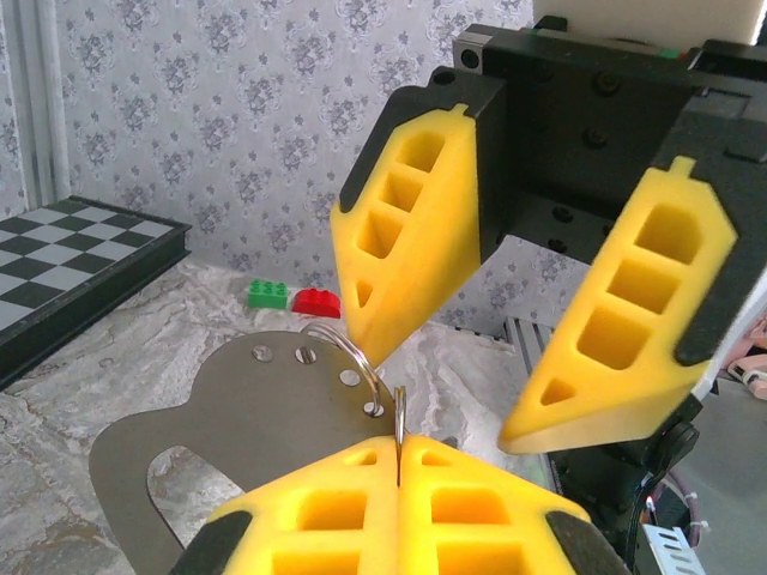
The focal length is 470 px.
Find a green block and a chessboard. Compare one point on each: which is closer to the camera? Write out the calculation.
Green block: pixel (265, 294), depth ≈ 59.2 cm
Chessboard: pixel (76, 254), depth ≈ 52.8 cm
Comparison: 52.8 < 59.2
Closer to the camera: chessboard
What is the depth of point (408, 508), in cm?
6.4
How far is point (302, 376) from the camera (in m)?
0.103
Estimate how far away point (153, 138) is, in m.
0.673
